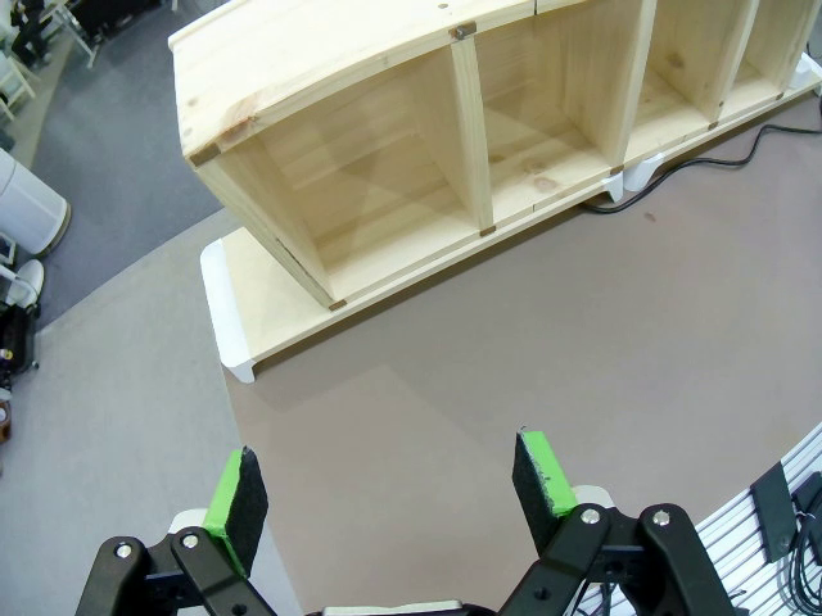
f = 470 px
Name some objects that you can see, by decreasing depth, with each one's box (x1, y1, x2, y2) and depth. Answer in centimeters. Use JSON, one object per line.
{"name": "white chair", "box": [0, 259, 45, 308], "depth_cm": 146.7}
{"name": "white trash bin", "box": [0, 150, 69, 255], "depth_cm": 145.4}
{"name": "wooden cubby shelf", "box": [170, 0, 822, 380], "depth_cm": 57.9}

